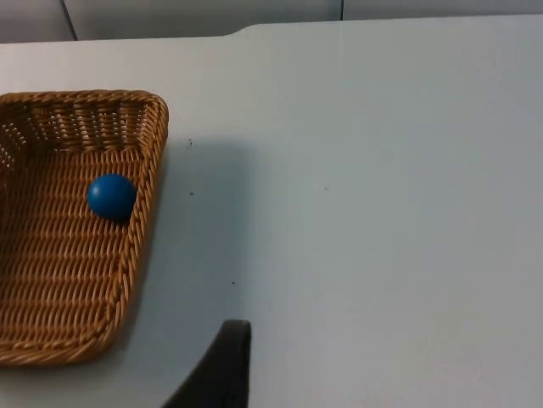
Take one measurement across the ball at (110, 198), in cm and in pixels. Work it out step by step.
True span ≈ 4.3 cm
Opposite edges: (103, 218), (119, 175)
Span in the image = sqrt((119 - 103)^2 + (218 - 175)^2) = 46 px
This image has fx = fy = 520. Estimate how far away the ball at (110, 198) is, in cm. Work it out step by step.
Distance from the camera = focal length * true span / span in the image = 520 * 4.3 / 46 = 48.6 cm
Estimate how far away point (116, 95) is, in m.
0.540
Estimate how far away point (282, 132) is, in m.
0.598
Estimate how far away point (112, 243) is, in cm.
49.4
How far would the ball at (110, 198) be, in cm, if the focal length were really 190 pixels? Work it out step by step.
Distance from the camera = focal length * true span / span in the image = 190 * 4.3 / 46 = 17.8 cm
